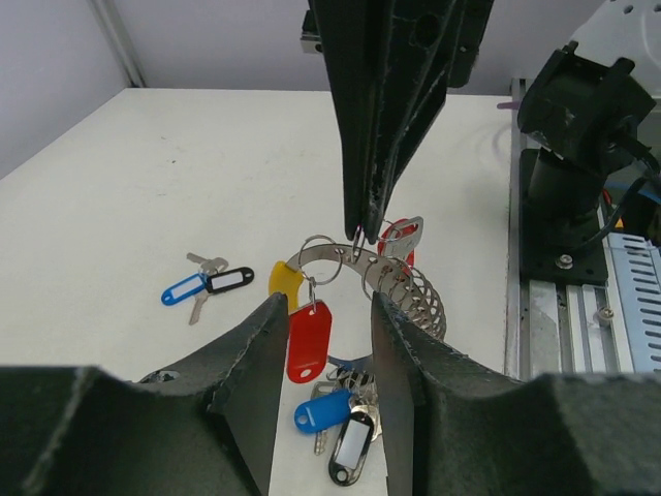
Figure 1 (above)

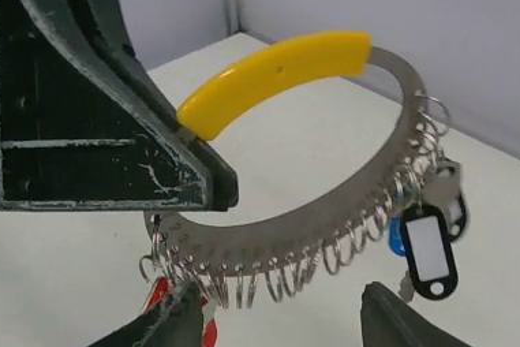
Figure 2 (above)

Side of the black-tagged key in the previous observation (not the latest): left.
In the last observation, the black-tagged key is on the right.
